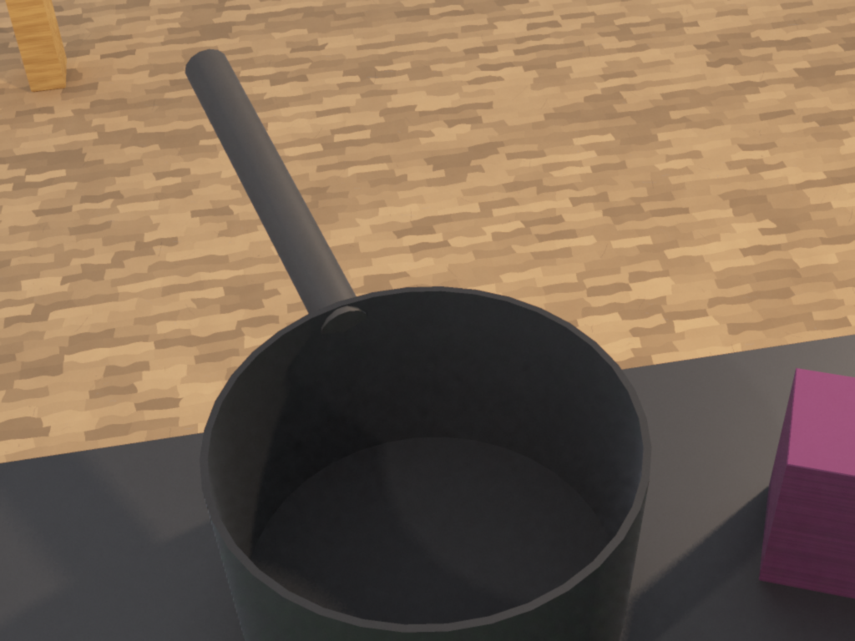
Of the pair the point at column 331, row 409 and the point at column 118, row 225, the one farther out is the point at column 118, row 225.
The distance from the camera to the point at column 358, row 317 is 1.9 feet.
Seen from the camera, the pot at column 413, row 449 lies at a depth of 2.0 feet.
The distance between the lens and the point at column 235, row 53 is 7.7 feet.
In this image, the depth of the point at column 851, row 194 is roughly 6.6 feet.
